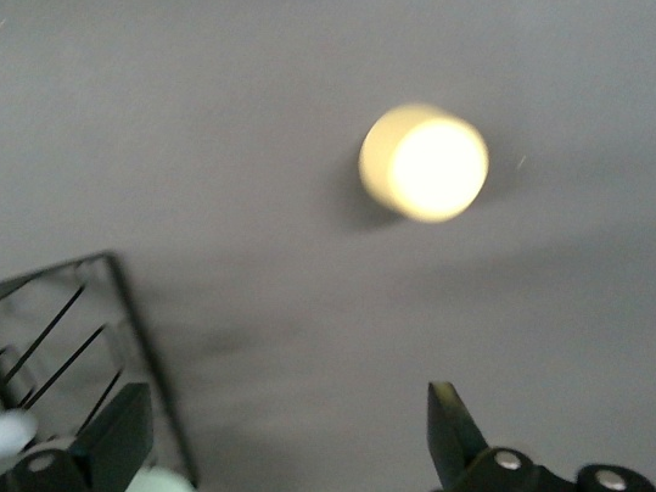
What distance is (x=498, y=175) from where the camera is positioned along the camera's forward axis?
36.5 cm

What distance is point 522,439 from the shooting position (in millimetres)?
433

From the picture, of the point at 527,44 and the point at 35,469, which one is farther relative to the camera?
the point at 527,44

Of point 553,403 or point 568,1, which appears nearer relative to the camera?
point 568,1

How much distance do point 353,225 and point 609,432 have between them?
305 mm

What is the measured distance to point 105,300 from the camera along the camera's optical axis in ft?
1.23

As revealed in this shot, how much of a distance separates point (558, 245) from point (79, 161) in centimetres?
37.9

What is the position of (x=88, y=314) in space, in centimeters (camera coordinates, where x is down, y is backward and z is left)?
(5.6, -37.7, 19.6)

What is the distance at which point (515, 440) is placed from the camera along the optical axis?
43.3cm

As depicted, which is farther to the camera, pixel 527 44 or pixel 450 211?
pixel 527 44

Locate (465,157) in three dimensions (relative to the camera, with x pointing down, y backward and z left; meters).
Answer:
(-0.051, -0.275, -0.080)

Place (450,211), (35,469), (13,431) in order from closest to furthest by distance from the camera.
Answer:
1. (35,469)
2. (13,431)
3. (450,211)

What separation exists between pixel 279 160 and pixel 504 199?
177mm

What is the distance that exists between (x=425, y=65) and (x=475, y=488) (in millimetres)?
305

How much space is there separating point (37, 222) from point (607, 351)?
482 millimetres

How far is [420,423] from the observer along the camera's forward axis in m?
0.42

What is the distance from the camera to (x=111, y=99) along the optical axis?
0.33 metres

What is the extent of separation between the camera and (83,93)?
1.087 ft

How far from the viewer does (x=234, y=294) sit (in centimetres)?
38.0

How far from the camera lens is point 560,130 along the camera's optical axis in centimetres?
35.8

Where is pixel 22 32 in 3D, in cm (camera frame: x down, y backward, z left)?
(-15.1, -31.8, 21.6)

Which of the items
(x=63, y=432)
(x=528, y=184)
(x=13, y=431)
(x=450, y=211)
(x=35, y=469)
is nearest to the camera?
(x=35, y=469)

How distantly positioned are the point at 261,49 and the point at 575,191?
26.3 centimetres
